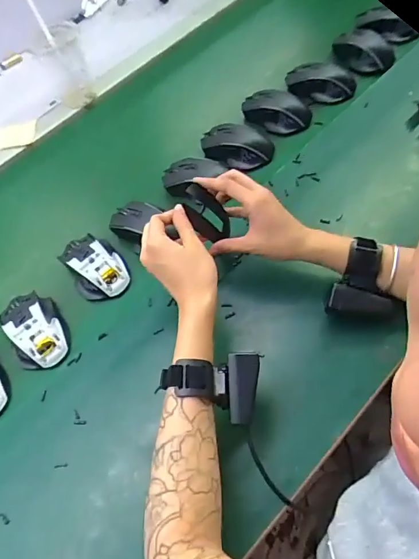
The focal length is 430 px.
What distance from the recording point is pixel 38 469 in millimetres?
479

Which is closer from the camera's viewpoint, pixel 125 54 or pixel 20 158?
pixel 20 158

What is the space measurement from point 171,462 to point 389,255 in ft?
1.07

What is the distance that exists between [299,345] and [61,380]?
0.969 ft

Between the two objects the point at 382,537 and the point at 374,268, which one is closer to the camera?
the point at 382,537

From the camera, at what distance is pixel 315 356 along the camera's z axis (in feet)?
1.66

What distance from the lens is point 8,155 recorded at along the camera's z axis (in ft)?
2.60

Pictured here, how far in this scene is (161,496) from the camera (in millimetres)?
361

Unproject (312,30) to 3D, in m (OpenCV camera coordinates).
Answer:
(0.264, -0.637, 1.107)

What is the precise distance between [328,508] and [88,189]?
0.75 metres

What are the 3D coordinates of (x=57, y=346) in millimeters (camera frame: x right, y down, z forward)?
(-194, 86, 552)

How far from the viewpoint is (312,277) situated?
0.57 meters

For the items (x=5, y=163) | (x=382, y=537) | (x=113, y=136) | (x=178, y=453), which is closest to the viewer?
(x=382, y=537)

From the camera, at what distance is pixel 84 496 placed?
466mm

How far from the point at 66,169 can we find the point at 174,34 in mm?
426

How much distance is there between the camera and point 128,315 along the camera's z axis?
57.6cm

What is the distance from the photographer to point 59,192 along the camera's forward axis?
0.91 metres

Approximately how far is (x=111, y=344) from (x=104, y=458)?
0.14m

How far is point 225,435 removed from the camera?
0.48 m

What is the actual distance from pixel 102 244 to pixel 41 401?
21.8 cm

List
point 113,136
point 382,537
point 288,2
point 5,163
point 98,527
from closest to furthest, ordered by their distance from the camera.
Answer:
point 382,537
point 98,527
point 5,163
point 113,136
point 288,2

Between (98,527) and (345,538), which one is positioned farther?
(98,527)

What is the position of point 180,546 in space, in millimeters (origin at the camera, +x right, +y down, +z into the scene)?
(-23, 209, 339)
